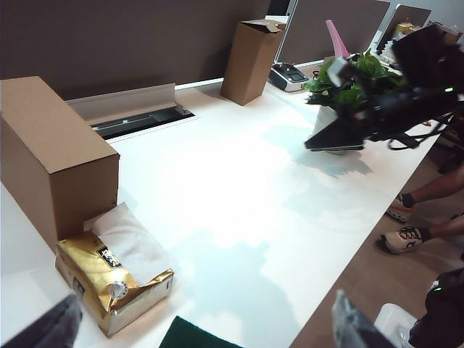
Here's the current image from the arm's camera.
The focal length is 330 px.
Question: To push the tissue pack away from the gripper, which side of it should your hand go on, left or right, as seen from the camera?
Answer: right

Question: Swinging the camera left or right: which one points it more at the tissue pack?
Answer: left

